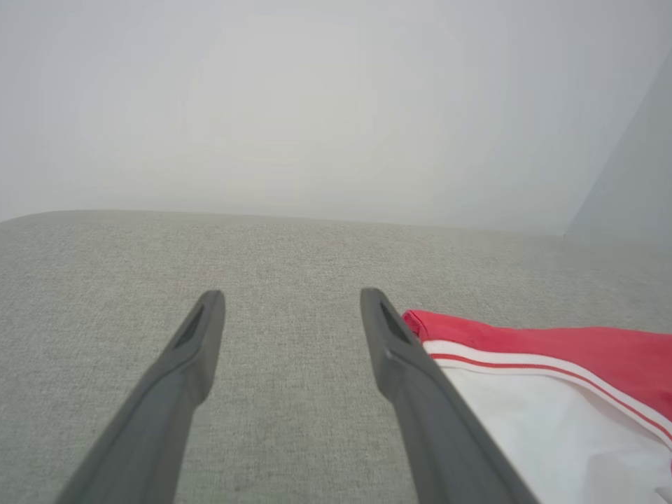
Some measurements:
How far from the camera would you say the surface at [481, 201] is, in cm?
That's 70.6 cm.
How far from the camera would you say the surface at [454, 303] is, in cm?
That's 31.2 cm.
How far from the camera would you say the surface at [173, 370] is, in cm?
That's 7.0 cm.
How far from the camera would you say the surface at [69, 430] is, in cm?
That's 17.5 cm.
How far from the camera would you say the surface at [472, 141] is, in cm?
That's 62.7 cm.
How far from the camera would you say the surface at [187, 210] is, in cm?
That's 59.4 cm.
